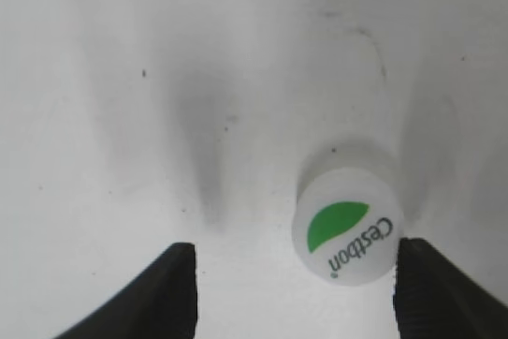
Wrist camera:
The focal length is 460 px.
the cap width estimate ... 28 mm
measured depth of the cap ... 117 mm
